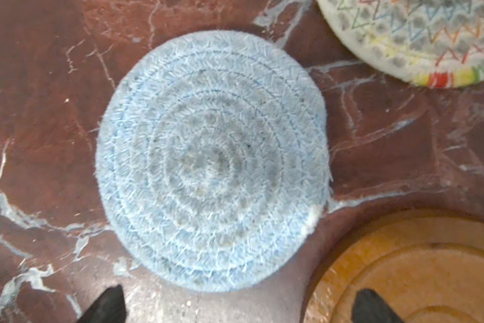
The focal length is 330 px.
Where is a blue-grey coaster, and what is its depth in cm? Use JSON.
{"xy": [215, 176], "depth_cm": 14.5}
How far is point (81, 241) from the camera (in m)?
0.162
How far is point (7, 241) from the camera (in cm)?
16.9
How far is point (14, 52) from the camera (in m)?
0.167
